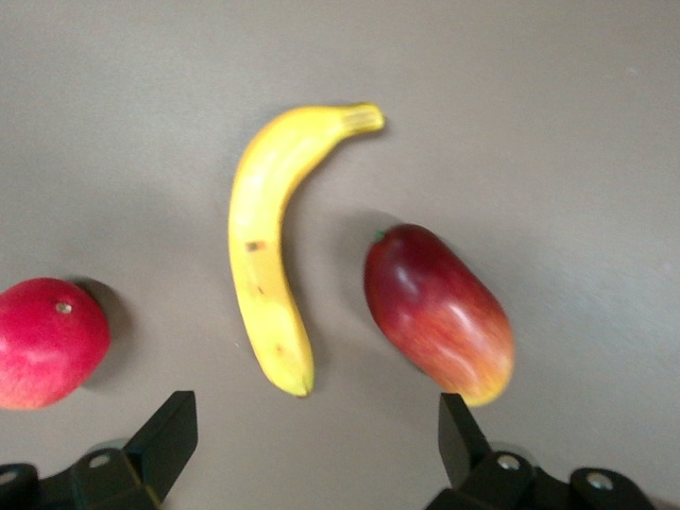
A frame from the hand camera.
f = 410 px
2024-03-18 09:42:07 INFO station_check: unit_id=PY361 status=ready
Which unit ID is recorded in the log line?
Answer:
The unit ID is PY361.
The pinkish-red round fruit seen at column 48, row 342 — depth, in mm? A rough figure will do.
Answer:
235 millimetres.
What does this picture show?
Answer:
A banana, a round pinkish-red fruit and an oblong red-and-yellow fruit lie on a plain grey surface, with black gripper fingers at the bottom edge.
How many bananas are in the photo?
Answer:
There is one banana.
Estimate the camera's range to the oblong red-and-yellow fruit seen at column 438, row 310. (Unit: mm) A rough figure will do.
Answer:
225 millimetres.
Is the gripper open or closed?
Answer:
It is open.
